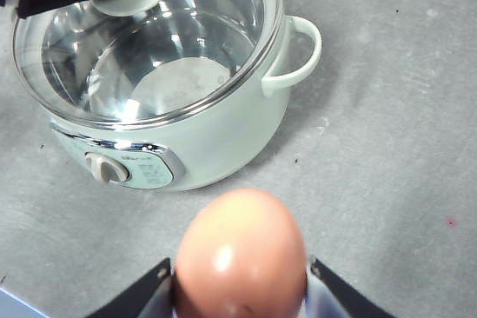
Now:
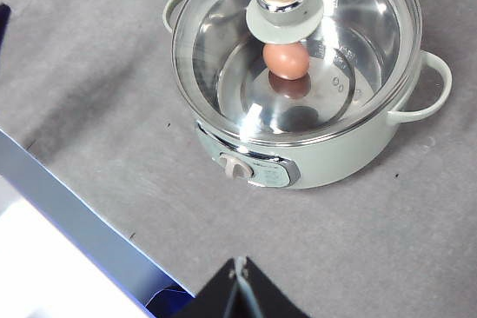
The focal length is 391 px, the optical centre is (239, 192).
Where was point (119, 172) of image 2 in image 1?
out of view
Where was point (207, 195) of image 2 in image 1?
[92, 216]
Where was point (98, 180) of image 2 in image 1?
out of view
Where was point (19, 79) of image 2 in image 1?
out of view
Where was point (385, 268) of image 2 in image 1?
hidden
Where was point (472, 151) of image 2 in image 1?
[366, 125]
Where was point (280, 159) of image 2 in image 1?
[153, 147]
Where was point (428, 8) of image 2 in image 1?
out of view
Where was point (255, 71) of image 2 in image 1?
[132, 74]
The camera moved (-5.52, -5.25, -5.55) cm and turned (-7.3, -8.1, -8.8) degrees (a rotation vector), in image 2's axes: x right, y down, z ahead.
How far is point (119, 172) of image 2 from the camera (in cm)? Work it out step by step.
Same point in image 1: out of view, so can't triangulate
Estimated depth ≈ 53.0 cm
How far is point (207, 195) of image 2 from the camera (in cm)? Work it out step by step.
Same point in image 1: (92, 216)
Lens distortion: small
Corrected for the turn = (92, 216) rotated by (7.3, 8.1, 8.8) degrees = (154, 148)
Disparity in x = 154 - 207 = -53 px
Pixels from centre = 154 - 239 = -85 px
Depth = (focal length * move right - pixels from centre * move ahead) / disparity = (391 * (-5.52) - (-85) * (-5.55)) / (-53) = (-2158.32 - 471.75) / (-53) = -2630.07 / (-53) = 49.6 cm
